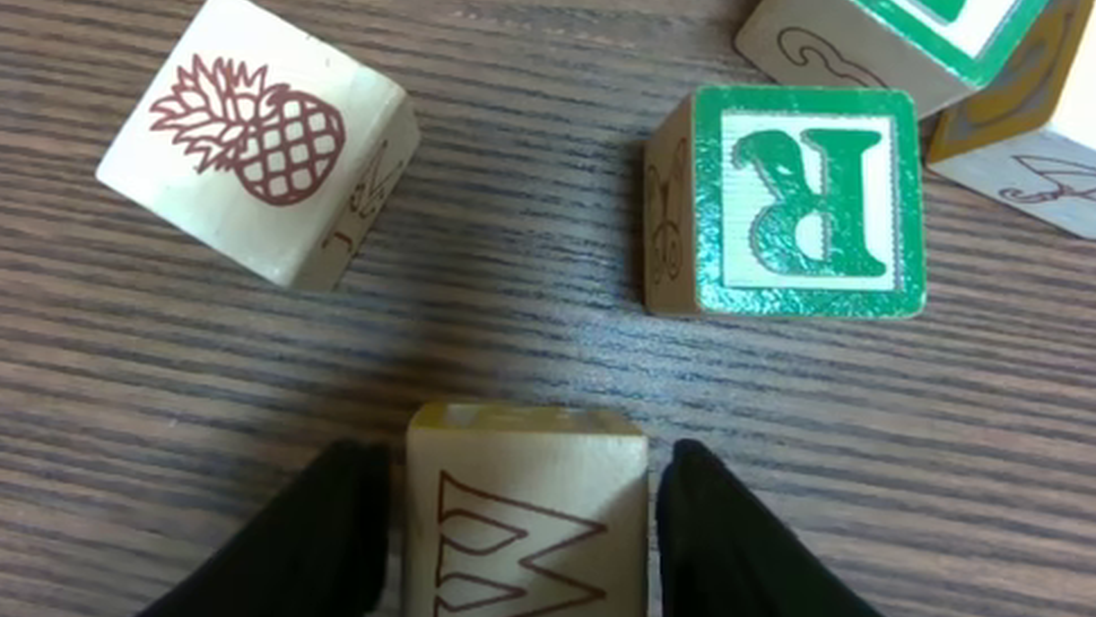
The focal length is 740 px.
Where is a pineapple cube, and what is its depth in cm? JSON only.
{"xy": [261, 143], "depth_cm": 9.4}
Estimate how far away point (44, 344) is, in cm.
12.3
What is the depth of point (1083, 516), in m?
0.122
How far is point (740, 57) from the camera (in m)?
0.127
